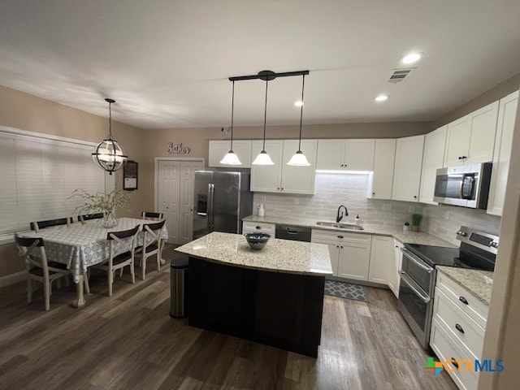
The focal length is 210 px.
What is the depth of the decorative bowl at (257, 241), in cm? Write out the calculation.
Opposite edges: (245, 237), (270, 237)
Actual size ≈ 26.3 cm
Apparent size = 270 - 245 = 25 px
Distance from the camera = focal length * actual size / apparent size = 210 * 26.3 / 25 = 220.9 cm
